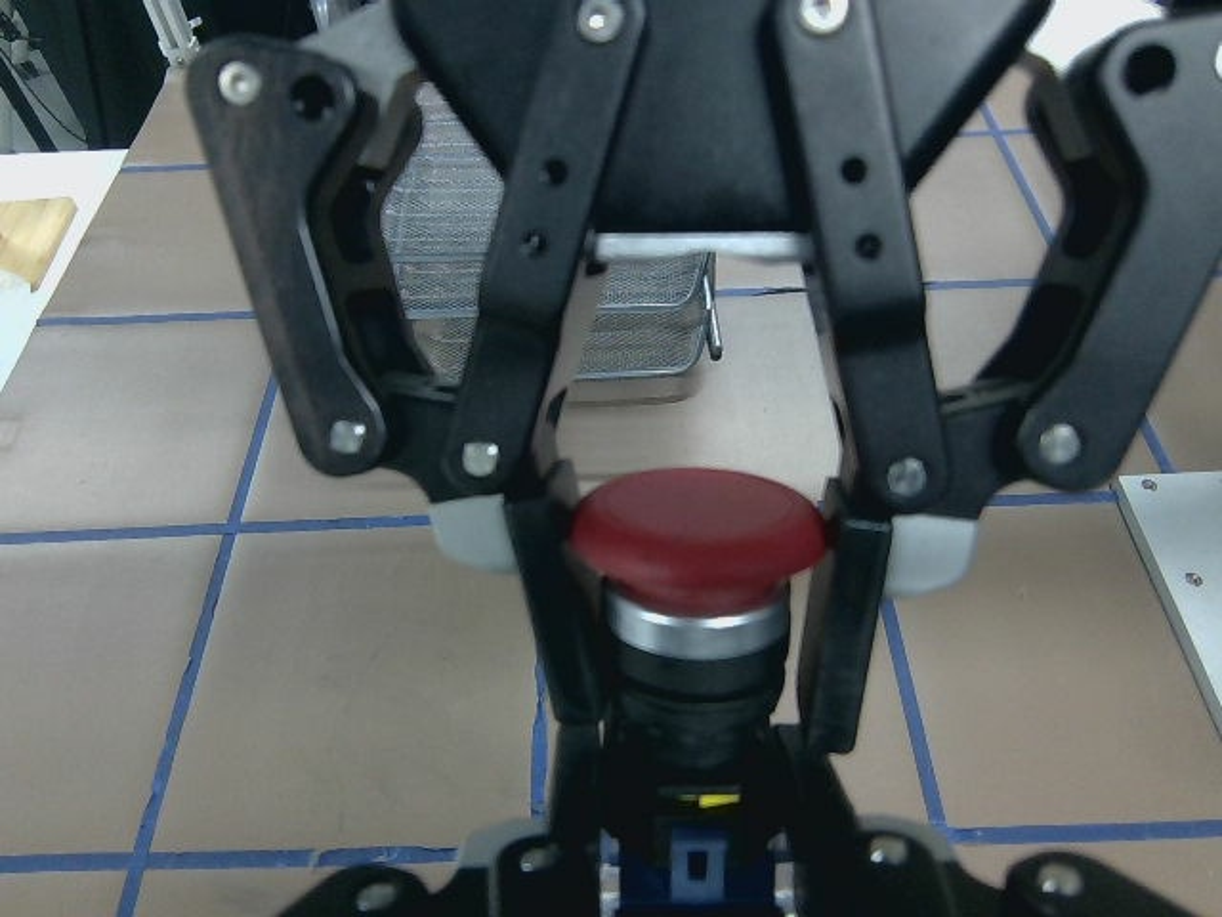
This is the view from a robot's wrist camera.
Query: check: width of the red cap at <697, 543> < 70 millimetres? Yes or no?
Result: Yes
